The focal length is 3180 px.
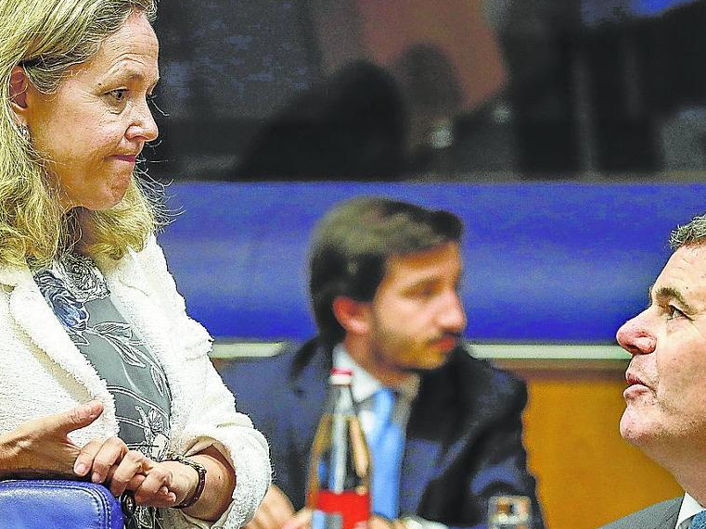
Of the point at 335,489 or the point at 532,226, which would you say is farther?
the point at 532,226

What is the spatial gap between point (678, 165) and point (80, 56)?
466 cm

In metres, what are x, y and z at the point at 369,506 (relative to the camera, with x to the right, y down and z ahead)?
(0.03, 0.47, 6.16)

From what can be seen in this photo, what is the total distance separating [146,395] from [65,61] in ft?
1.31

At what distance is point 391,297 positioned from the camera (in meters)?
7.66

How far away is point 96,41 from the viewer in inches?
146

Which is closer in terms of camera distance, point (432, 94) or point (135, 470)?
point (135, 470)

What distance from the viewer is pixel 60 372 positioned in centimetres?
354

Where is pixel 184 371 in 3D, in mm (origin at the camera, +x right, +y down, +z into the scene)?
(-205, 130, 3863)

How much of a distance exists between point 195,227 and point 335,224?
476mm

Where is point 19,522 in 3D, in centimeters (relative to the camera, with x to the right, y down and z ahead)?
(-35, 27, 332)

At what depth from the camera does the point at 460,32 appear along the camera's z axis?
829cm

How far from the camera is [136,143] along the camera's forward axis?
3759mm

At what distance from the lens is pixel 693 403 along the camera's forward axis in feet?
12.1

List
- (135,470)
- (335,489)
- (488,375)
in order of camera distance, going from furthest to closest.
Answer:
(488,375) > (335,489) > (135,470)

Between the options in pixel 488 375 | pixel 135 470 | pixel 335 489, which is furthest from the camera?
pixel 488 375

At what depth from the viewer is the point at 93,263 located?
154 inches

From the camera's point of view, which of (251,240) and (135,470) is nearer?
(135,470)

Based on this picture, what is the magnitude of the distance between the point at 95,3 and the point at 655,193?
460cm

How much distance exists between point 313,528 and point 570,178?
2.43 metres

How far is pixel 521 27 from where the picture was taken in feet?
27.1

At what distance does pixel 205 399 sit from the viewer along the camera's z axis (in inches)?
157

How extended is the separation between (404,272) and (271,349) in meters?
0.56
